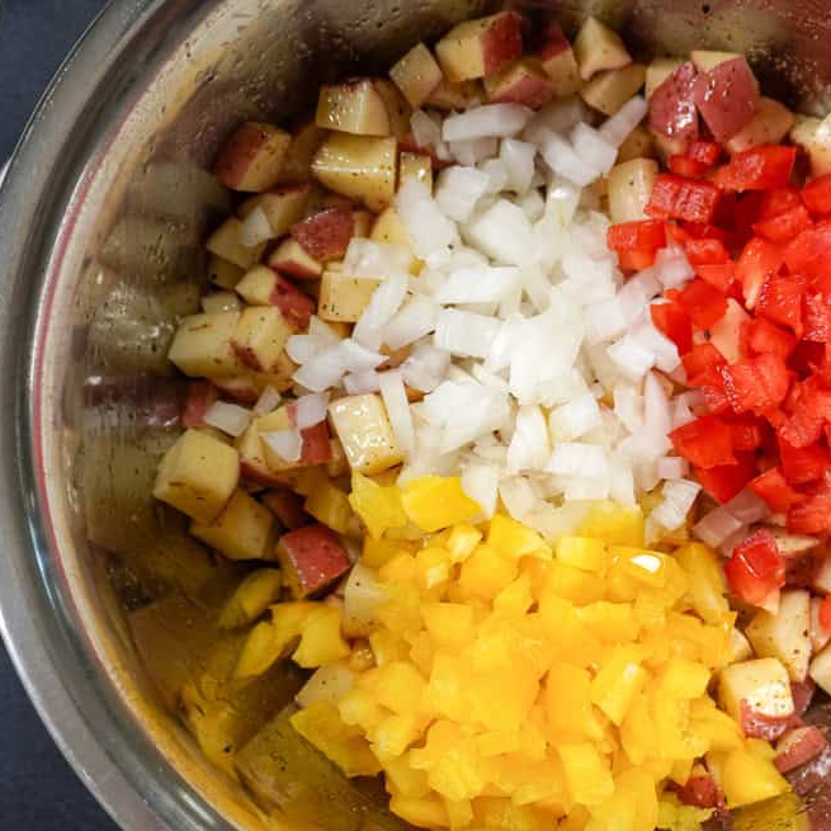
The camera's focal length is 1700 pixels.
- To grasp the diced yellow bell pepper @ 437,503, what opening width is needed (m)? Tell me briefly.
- Edge to edge, the diced yellow bell pepper @ 437,503 spans 0.011 m.
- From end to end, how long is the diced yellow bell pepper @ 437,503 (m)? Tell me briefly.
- Lengthwise, the diced yellow bell pepper @ 437,503 comes in at around 0.015 m.
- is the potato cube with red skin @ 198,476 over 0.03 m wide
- no
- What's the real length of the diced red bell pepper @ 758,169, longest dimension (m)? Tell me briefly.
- Along its longest axis, the diced red bell pepper @ 758,169 measures 0.016 m.
